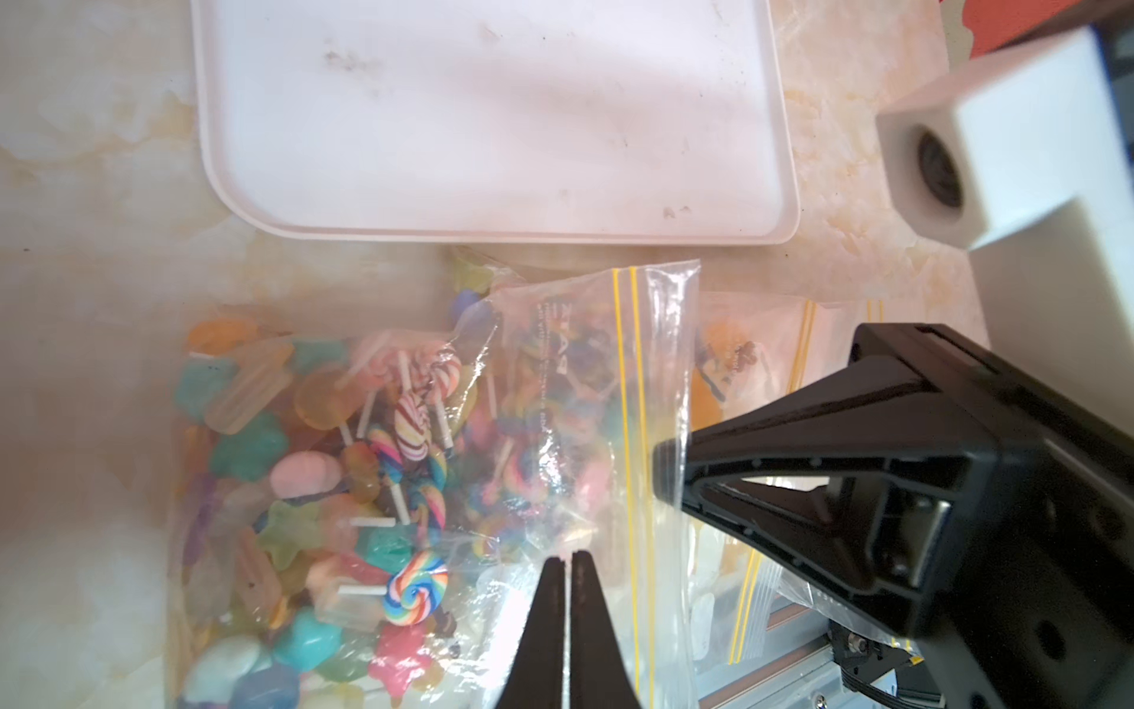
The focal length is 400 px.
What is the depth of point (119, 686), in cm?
15.2
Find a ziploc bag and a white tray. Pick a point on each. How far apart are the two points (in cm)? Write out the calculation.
Ziploc bag: at (399, 464), depth ≈ 15.4 cm
White tray: at (585, 122), depth ≈ 25.5 cm
Gap across the image ≈ 19.5 cm
Depth gap = 25.5 - 15.4 = 10.1 cm
Total distance = √(gap across the image² + depth gap²) = √(19.5² + 10.1²) = 22.0 cm
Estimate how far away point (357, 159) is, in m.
0.199
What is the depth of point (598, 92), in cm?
26.1
